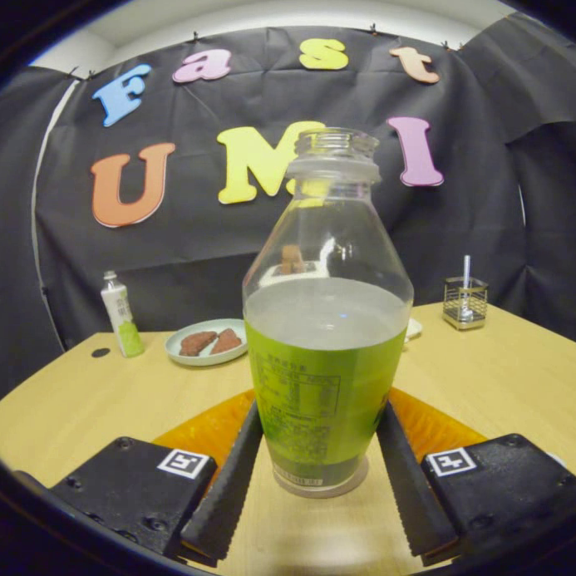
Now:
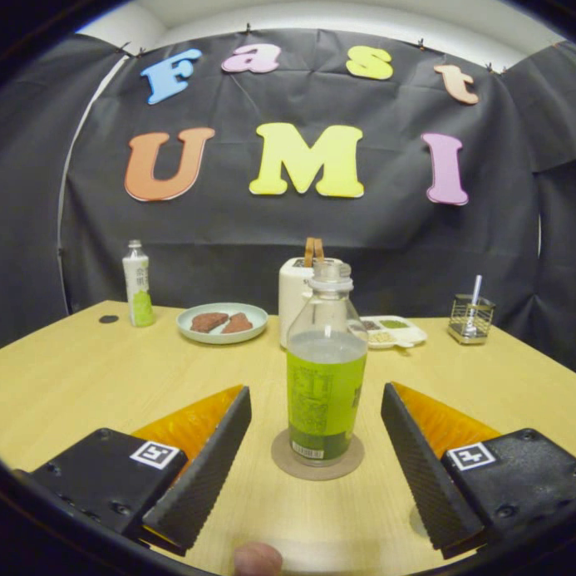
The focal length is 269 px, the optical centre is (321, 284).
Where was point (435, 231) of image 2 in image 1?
[414, 216]
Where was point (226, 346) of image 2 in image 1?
[217, 366]
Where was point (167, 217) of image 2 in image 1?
[141, 240]
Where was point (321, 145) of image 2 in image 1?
[285, 144]
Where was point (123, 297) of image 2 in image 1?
[110, 329]
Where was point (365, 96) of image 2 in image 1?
[323, 89]
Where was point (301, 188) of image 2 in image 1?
[271, 191]
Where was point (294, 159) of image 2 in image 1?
[260, 162]
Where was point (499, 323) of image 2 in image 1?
[495, 301]
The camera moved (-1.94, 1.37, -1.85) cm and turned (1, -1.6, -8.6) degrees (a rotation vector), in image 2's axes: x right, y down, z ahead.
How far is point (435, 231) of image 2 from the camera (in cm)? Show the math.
Match in image 1: (414, 216)
Lens distortion: too large to triangulate
Depth ≈ 75.1 cm
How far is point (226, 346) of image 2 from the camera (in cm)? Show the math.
Match in image 1: (217, 366)
Lens distortion: too large to triangulate
Depth ≈ 44.7 cm
